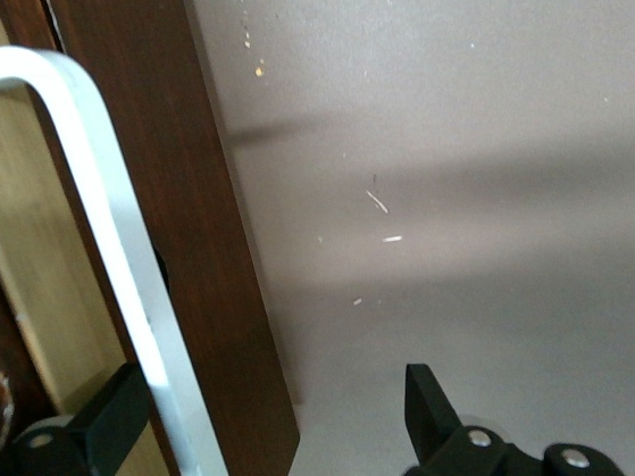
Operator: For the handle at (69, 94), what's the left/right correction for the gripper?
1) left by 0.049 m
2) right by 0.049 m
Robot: 1
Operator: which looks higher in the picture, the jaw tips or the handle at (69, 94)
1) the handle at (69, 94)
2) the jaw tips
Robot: 1
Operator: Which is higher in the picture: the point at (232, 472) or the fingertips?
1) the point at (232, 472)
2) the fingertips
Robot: 2
